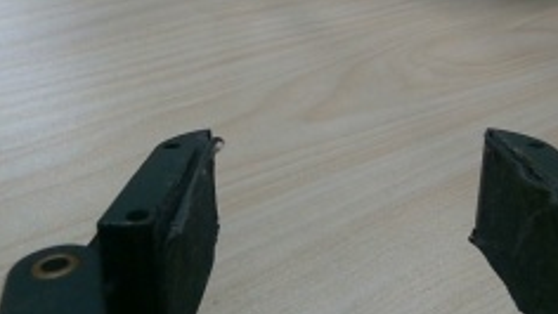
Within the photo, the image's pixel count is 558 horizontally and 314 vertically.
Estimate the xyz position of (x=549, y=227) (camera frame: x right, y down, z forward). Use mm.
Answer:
(41, 11, 76)

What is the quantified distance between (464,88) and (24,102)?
19.2 centimetres

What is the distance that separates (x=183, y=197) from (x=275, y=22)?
7.95 inches

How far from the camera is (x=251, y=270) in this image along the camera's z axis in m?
0.159

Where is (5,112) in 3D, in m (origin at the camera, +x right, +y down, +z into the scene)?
(-0.103, -0.017, 0.199)

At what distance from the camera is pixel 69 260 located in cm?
6.9

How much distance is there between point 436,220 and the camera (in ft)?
0.589

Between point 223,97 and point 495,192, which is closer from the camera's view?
point 495,192

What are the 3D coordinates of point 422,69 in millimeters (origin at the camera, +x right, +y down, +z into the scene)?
(71, -43, 249)

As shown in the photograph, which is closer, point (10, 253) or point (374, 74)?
point (10, 253)

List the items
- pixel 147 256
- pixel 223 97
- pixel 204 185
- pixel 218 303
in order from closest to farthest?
1. pixel 147 256
2. pixel 204 185
3. pixel 218 303
4. pixel 223 97

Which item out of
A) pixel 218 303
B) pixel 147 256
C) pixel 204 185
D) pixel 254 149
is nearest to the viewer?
pixel 147 256

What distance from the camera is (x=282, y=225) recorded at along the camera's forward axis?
172 mm

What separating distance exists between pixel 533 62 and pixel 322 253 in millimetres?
177

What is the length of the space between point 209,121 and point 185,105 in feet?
0.047

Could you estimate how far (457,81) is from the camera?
245mm

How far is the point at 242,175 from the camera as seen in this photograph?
187 millimetres

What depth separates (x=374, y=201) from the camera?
0.184 metres

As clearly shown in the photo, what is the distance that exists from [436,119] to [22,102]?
0.557 feet

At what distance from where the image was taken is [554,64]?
266 millimetres

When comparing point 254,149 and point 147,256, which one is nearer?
point 147,256

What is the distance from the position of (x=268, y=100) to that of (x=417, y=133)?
2.55 inches

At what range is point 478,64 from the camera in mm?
258
